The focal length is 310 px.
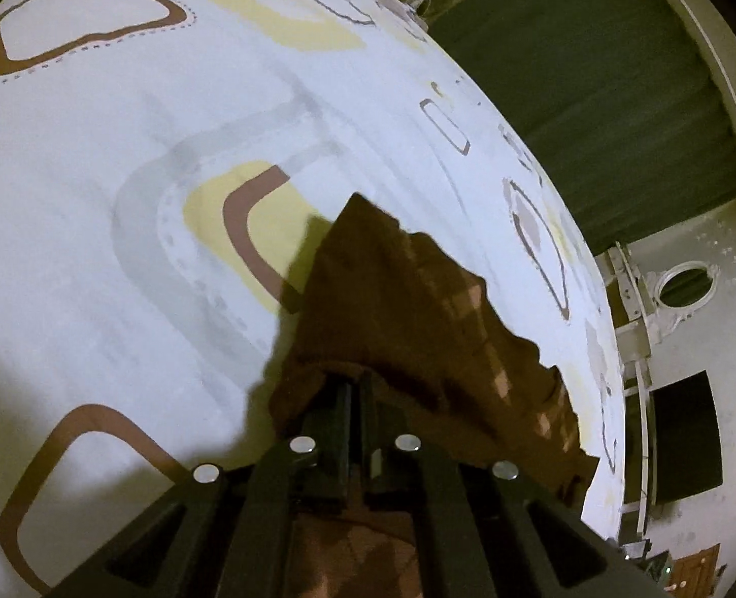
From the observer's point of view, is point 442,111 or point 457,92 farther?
point 457,92

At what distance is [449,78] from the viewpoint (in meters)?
0.669

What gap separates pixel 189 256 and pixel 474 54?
2500 mm

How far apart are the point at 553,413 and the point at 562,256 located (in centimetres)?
47.5

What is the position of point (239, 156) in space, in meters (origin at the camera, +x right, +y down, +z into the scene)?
(-0.072, -0.082, 0.153)

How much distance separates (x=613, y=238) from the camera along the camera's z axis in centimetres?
208.2

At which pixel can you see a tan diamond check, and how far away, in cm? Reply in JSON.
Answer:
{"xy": [419, 319], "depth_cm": 16.3}

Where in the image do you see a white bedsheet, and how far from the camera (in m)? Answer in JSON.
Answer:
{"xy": [99, 217], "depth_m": 0.092}

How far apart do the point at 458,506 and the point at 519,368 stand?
22.5 centimetres

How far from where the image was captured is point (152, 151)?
0.384 ft

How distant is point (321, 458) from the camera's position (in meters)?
0.074

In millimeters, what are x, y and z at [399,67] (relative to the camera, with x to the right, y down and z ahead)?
(57, -384, 411)

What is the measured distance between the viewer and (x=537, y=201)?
2.111 feet

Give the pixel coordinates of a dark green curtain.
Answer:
[581, 90]

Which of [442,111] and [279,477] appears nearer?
[279,477]

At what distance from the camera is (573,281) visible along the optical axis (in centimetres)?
60.5

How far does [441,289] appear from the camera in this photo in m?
0.202

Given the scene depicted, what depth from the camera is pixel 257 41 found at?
20.6 centimetres

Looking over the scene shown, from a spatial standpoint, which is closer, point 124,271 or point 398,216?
point 124,271

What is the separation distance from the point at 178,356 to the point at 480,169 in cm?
46.0
